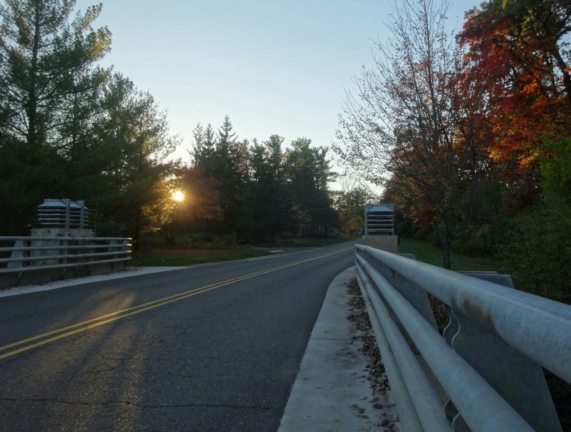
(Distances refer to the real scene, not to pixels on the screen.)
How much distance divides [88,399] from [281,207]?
178ft

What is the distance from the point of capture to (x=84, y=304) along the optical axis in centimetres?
926

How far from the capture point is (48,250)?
14.0 m

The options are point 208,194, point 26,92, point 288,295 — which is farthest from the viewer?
point 208,194

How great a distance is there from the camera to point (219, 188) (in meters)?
47.1

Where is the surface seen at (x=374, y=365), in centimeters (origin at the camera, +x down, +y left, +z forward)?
(174, -104, 545)

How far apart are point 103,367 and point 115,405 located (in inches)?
46.8

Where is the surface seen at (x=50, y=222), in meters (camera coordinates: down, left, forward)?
(0.22, 7.45, 14.80)

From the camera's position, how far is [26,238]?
38.5ft

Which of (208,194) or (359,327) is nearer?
(359,327)

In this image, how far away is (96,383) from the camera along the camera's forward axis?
4746mm

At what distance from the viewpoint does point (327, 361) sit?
18.6 feet

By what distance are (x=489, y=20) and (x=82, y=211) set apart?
15.5m

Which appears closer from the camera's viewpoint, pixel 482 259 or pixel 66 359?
pixel 66 359

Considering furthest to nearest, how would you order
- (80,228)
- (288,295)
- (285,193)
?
(285,193)
(80,228)
(288,295)

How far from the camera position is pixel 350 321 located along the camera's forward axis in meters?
8.18

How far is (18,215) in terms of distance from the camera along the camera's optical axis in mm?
18469

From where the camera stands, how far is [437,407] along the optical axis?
228 centimetres

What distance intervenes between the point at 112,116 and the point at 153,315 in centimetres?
1796

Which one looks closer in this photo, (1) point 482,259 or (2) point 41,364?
(2) point 41,364

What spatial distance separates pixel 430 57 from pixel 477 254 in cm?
1642

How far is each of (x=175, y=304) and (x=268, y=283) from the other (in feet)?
15.0

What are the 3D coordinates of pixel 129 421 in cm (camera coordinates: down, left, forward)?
(170, 129, 386)
